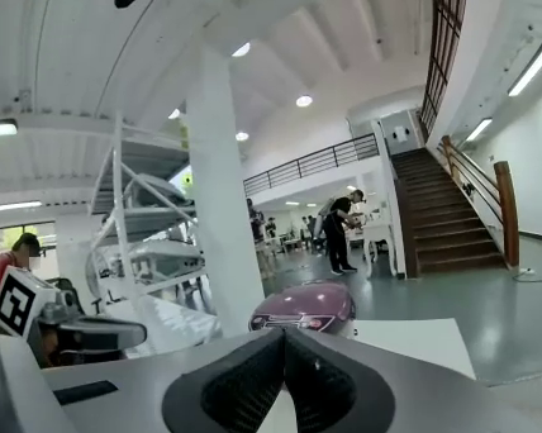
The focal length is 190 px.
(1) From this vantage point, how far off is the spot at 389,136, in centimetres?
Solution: approximately 606.9 cm
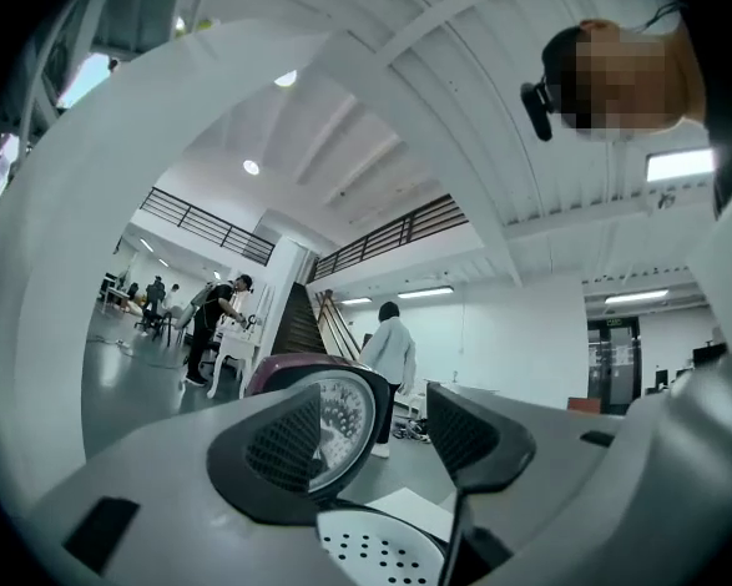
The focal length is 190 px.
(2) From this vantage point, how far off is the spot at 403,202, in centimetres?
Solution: approximately 607.8 cm
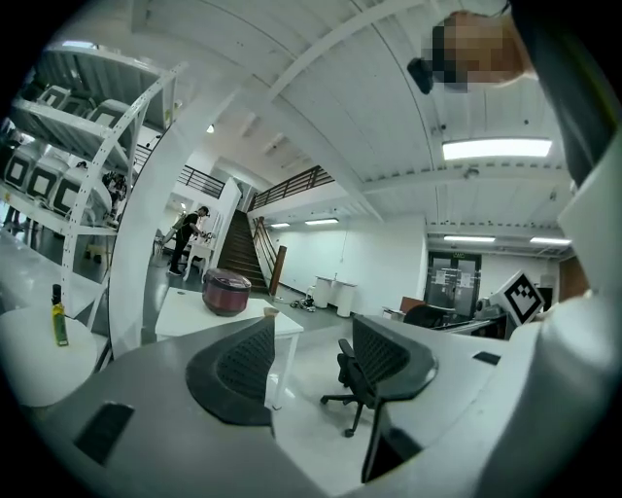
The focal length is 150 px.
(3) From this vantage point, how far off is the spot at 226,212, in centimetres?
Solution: approximately 286.2 cm
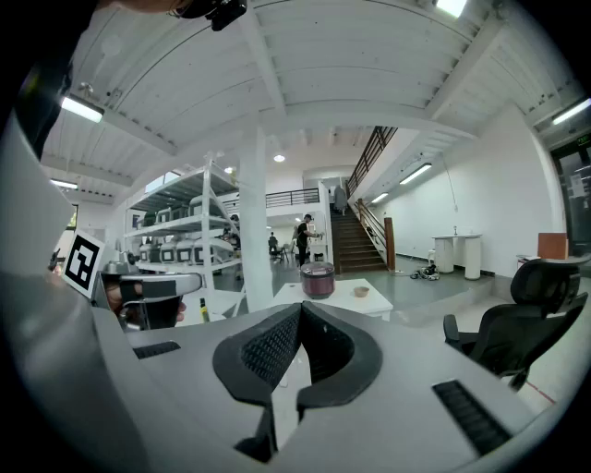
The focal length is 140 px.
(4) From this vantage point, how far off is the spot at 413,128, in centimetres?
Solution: approximately 137.9 cm
